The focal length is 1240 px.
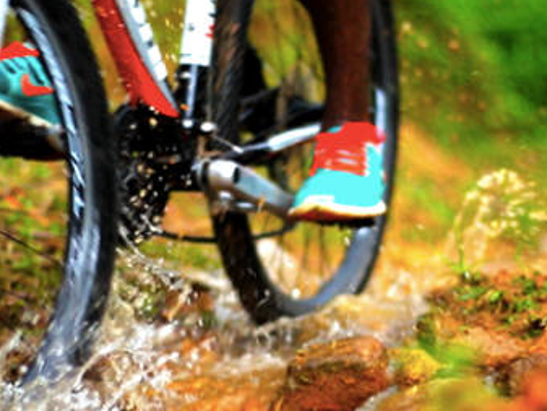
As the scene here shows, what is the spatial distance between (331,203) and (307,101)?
1.92 ft

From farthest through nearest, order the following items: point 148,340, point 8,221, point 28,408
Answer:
1. point 8,221
2. point 148,340
3. point 28,408

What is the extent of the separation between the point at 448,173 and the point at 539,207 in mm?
1302

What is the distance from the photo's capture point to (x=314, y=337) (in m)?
3.14

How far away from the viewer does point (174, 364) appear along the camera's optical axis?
2.92 m

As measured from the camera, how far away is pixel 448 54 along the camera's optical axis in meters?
7.12

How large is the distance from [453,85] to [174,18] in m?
4.63

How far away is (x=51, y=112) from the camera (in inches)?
93.9

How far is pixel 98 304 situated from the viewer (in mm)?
2244

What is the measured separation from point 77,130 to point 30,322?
0.60 meters

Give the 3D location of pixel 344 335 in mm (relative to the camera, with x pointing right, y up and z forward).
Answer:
(179, -325, 3090)

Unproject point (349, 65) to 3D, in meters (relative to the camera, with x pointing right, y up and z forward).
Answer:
(0.17, 0.31, 2.76)

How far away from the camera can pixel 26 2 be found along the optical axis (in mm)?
2134

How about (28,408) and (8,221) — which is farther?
(8,221)

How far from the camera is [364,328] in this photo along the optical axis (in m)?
3.19

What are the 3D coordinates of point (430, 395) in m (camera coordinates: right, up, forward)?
(0.28, -0.33, 2.16)

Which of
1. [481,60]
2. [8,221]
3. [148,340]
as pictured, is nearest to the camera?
[148,340]

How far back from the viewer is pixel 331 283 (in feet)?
11.2

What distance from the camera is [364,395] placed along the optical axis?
95.4 inches

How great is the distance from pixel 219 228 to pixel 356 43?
1.84ft

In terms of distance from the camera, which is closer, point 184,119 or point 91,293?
point 91,293

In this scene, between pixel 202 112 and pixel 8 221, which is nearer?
pixel 202 112

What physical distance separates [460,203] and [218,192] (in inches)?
143
